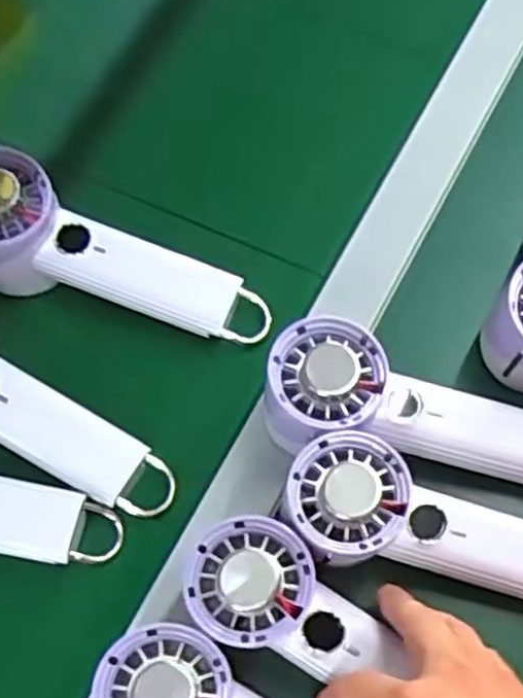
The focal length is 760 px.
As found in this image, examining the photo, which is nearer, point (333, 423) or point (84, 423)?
point (333, 423)

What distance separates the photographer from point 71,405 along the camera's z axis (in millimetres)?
458

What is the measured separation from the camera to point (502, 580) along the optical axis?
38.1cm

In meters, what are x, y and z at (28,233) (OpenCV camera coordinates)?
(-0.132, -0.062, 0.479)

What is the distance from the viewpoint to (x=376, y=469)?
1.259ft

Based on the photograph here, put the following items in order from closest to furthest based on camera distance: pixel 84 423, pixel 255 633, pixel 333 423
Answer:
pixel 255 633 → pixel 333 423 → pixel 84 423

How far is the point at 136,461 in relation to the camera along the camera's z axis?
0.445 meters

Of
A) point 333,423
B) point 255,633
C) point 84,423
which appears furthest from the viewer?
point 84,423

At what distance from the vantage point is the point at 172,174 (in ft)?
3.352

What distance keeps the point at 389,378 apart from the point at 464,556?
107mm

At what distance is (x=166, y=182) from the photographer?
102.5cm

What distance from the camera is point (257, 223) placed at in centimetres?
117.1

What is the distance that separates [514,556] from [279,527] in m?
0.125

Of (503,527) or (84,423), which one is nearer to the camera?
(503,527)

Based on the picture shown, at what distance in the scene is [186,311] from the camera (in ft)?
1.587

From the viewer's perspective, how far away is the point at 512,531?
382mm

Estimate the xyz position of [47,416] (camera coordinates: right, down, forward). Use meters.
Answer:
(-0.121, 0.041, 0.452)

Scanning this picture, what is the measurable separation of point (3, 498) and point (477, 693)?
0.927 ft

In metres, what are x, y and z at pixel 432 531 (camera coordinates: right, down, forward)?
(0.090, 0.096, 0.383)

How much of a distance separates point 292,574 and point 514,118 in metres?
0.509

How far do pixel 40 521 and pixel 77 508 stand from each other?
0.069 feet

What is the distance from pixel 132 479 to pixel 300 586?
0.419ft
